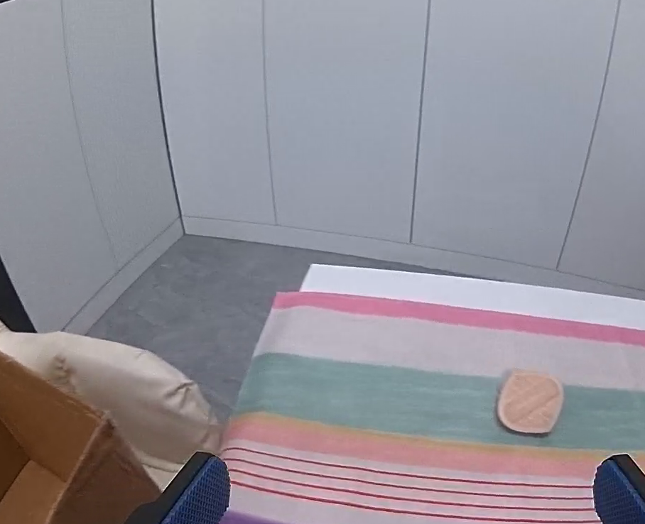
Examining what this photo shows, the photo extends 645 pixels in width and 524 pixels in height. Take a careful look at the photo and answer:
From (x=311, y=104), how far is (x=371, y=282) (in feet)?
2.718

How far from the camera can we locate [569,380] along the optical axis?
1.350 feet

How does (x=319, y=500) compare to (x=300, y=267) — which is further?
(x=300, y=267)

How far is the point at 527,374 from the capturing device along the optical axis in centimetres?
37.9

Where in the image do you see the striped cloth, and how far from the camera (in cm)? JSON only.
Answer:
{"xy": [470, 491], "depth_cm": 32.0}

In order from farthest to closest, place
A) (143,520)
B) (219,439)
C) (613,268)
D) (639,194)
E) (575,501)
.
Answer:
(613,268)
(639,194)
(219,439)
(575,501)
(143,520)

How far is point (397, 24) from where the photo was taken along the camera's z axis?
1024mm

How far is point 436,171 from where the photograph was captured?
1.208 meters

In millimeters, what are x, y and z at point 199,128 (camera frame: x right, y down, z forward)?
(-434, -464, 1418)

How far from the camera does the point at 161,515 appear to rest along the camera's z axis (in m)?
0.078

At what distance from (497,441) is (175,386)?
0.311 meters

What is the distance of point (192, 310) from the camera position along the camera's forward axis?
4.264 feet

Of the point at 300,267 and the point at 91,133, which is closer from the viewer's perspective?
the point at 91,133

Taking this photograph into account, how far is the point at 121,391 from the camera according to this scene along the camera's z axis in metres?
0.389

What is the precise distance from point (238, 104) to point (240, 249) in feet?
1.687

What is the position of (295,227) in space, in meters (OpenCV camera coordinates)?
(-0.093, -0.119, 1.497)

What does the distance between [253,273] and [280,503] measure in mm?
1132

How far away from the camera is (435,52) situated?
3.371ft
